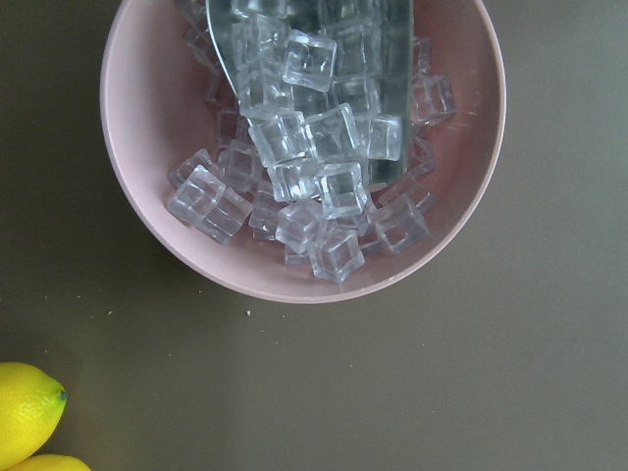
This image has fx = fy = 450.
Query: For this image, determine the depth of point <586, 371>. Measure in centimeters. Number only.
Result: 34.3
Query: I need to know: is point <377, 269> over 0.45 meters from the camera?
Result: no
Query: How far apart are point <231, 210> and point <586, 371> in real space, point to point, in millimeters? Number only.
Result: 291
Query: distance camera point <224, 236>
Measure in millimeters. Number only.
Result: 268
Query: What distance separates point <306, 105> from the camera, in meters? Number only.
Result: 0.237
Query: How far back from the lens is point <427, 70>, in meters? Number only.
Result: 0.275
